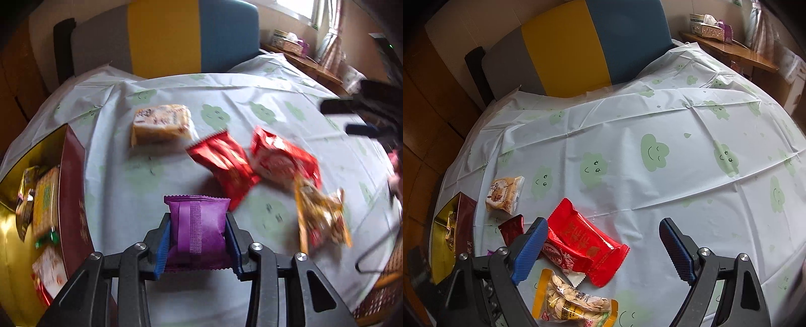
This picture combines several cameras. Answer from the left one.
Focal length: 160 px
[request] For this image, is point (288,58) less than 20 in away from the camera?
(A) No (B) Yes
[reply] (A) No
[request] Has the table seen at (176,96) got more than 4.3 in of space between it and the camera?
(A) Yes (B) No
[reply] (A) Yes
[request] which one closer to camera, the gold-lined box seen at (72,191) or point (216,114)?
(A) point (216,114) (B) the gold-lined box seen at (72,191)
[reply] (B) the gold-lined box seen at (72,191)
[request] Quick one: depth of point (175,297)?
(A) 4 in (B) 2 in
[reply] (A) 4 in
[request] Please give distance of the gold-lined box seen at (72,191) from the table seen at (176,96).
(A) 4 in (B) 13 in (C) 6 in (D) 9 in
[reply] (D) 9 in
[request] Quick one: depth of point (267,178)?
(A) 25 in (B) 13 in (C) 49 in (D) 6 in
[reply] (D) 6 in
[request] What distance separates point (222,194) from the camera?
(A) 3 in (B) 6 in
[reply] (B) 6 in
